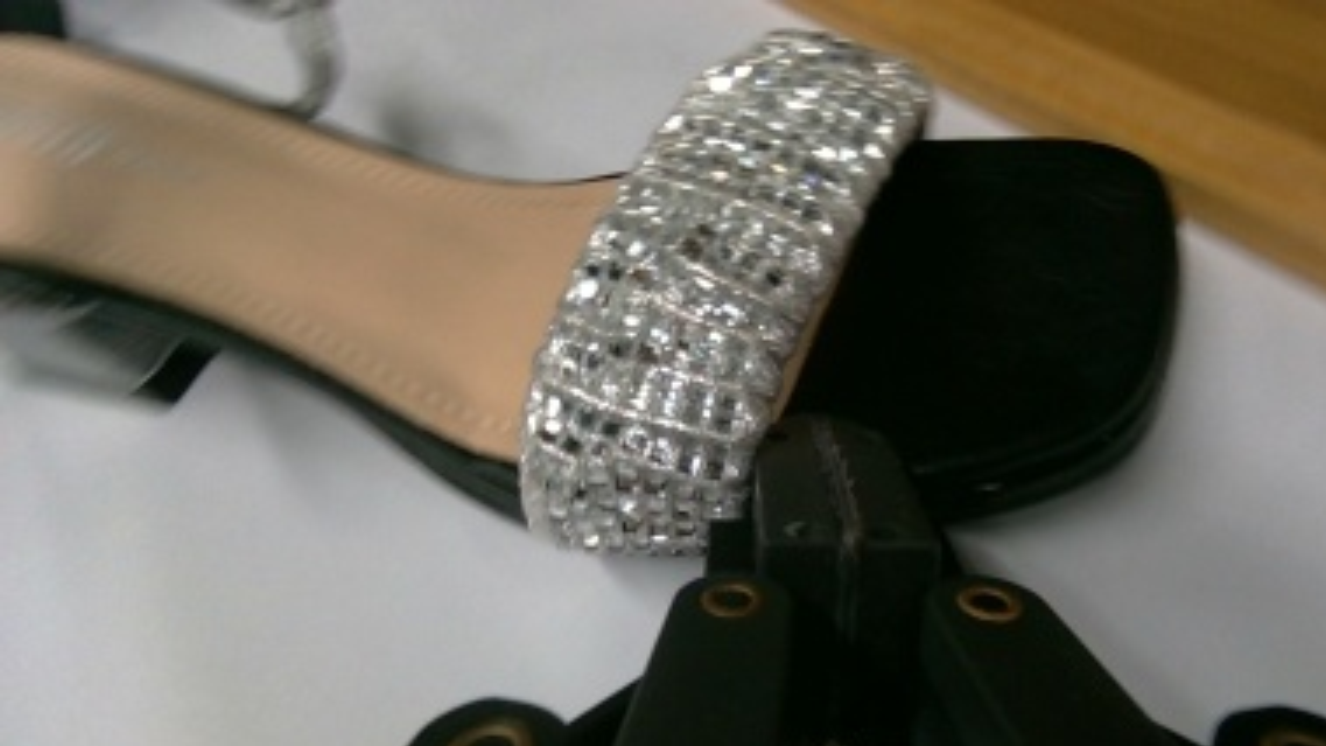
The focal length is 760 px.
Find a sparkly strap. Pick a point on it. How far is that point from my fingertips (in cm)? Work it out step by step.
Where the fingertips would meet: pixel (800, 464), depth ≈ 11.2 cm
Sparkly strap: pixel (718, 246), depth ≈ 11.1 cm
Forward = object depth - fingertip depth = 11.1 - 11.2 = -0.1 cm
Right of the fingertips ≈ -1.2 cm
Down from the fingertips ≈ -3.2 cm
Straight-line distance = √(forward² + right² + down²) = √((-0.1)² + (-1.2)² + (-3.2)²) = 3.4 cm
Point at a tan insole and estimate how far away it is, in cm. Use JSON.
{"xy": [383, 264], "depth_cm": 14.7}
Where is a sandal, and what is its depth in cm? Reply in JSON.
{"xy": [215, 229], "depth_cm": 14.8}
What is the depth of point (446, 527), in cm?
13.8
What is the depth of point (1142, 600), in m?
0.112
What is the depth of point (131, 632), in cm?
13.8
